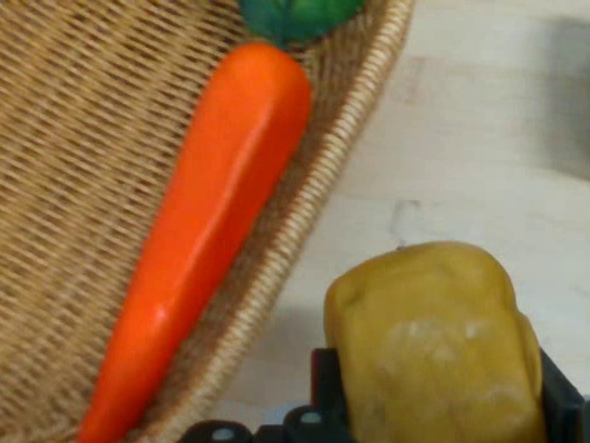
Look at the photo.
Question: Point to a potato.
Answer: x=443, y=371

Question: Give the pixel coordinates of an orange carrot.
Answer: x=198, y=238

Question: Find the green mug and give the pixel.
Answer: not in the image

